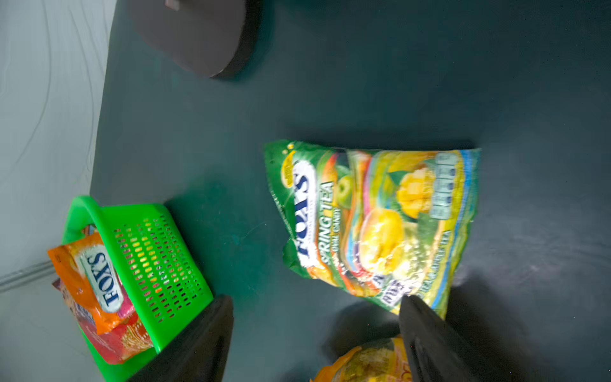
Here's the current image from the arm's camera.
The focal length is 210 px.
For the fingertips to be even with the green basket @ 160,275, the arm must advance 6 inches.
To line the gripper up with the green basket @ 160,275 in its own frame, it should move 8 inches left and 6 inches down.
